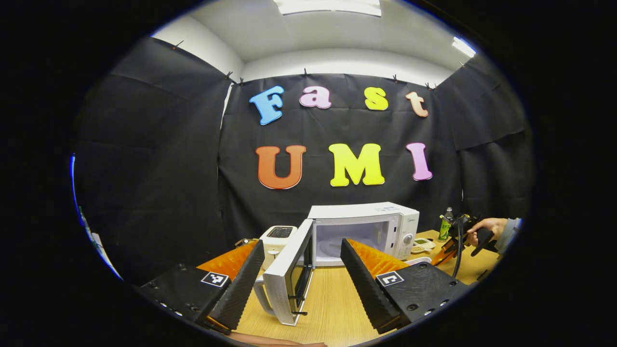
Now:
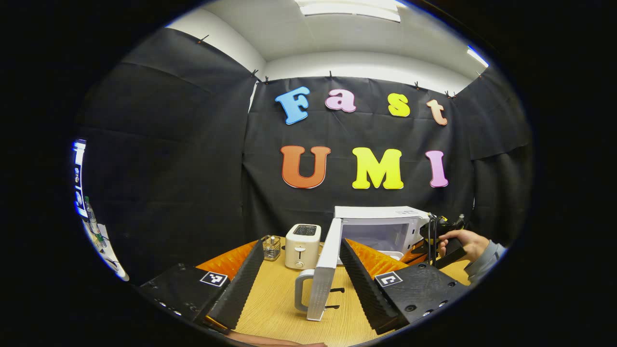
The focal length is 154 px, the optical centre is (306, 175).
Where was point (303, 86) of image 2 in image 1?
[277, 86]
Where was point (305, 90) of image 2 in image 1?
[280, 89]
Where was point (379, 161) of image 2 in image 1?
[357, 156]
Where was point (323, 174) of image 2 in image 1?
[300, 173]
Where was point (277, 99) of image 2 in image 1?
[252, 100]
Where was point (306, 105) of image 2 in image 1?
[281, 104]
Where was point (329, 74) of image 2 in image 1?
[304, 72]
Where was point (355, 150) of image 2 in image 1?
[331, 147]
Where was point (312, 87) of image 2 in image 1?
[286, 86]
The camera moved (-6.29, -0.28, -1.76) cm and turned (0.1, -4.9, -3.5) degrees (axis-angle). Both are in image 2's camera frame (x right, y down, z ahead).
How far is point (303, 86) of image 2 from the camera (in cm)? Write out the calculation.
Same point in image 1: (277, 86)
Lens distortion: too large to triangulate
Depth ~ 102.2 cm
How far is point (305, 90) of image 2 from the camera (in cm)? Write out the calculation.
Same point in image 1: (280, 89)
Lens distortion: too large to triangulate
Depth ~ 101.7 cm
